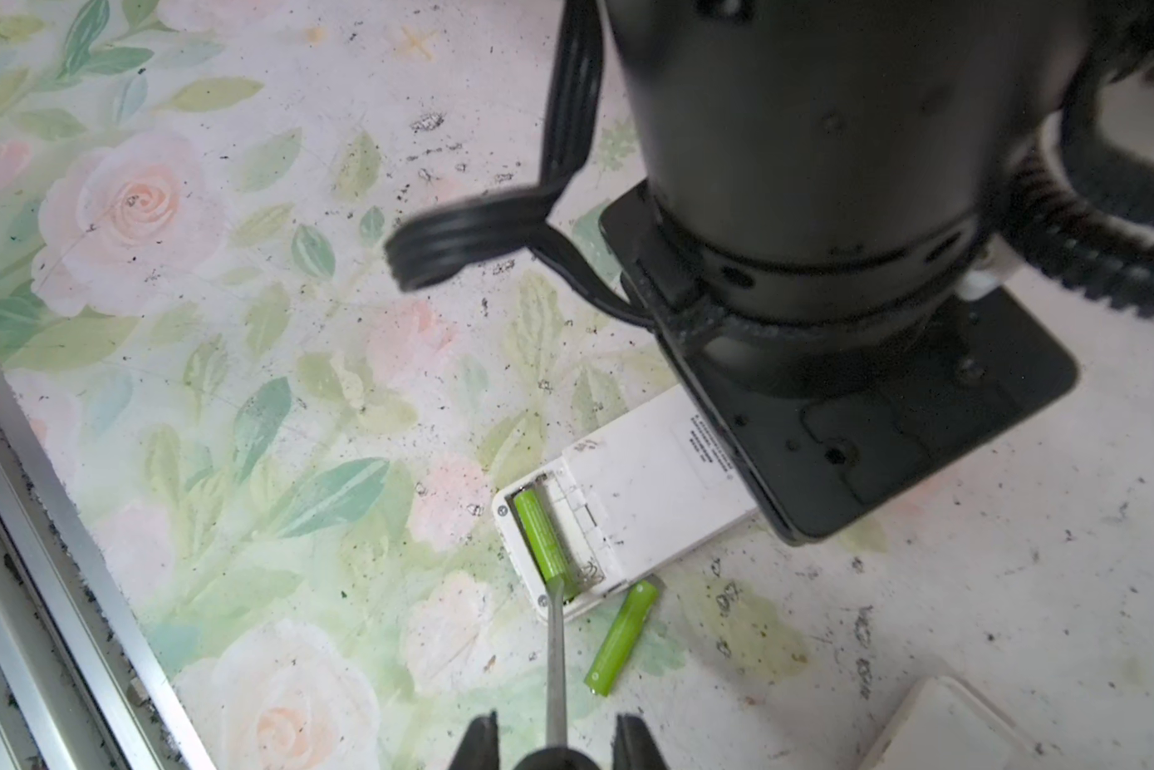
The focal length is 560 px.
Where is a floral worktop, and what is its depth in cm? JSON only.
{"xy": [1068, 591], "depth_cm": 21.7}
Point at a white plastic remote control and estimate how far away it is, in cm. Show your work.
Location: (644, 496)
Edge pixels: (577, 442), (655, 569)
Span in the image = √((655 - 577)² + (569 - 442)²) = 149 px
Actual span ≈ 5.5 cm
Distance = focal length · actual span / span in the image = 560 · 5.5 / 149 = 20.7 cm
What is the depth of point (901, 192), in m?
0.065
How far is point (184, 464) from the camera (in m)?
0.255
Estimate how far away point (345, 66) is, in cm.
33.0
